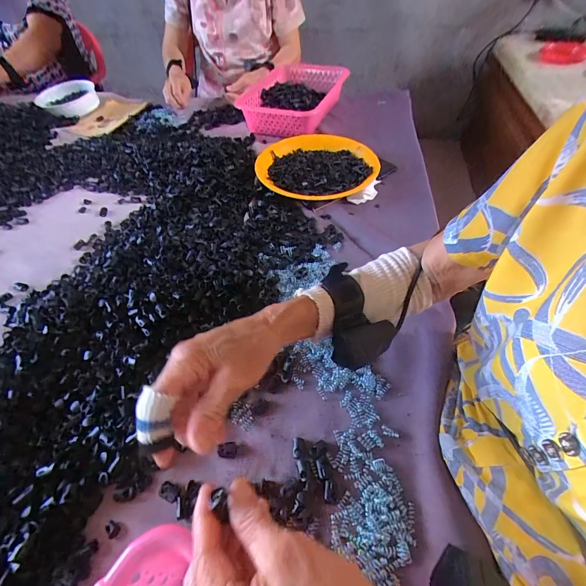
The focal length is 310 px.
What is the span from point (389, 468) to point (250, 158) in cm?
63.5

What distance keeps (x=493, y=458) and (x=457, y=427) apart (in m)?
0.044

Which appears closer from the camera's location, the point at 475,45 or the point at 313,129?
the point at 313,129

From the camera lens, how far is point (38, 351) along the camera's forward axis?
382 mm

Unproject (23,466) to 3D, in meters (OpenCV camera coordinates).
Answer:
(-0.271, 0.175, 0.314)

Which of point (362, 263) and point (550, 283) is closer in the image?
point (550, 283)

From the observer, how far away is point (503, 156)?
4.005 ft

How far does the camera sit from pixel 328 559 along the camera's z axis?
173 mm

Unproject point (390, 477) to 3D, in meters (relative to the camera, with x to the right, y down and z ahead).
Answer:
(0.099, 0.186, 0.314)

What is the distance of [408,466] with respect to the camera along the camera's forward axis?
0.322 meters

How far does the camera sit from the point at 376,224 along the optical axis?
1.829ft

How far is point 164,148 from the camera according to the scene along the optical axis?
0.699 meters

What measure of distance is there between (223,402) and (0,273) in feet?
1.890

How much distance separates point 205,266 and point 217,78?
0.936 metres

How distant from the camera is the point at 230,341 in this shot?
23.3 cm

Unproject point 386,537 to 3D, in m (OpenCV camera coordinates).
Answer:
(0.085, 0.222, 0.283)

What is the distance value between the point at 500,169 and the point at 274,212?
3.749 feet

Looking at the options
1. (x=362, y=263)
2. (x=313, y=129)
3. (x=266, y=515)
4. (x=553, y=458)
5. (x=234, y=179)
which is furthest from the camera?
(x=313, y=129)

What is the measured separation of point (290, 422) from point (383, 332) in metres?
0.149

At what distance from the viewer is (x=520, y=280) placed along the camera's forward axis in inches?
10.27

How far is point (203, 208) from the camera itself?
58.7 centimetres

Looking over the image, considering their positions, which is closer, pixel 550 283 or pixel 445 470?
pixel 550 283

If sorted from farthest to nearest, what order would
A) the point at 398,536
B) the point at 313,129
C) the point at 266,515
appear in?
the point at 313,129 > the point at 398,536 > the point at 266,515
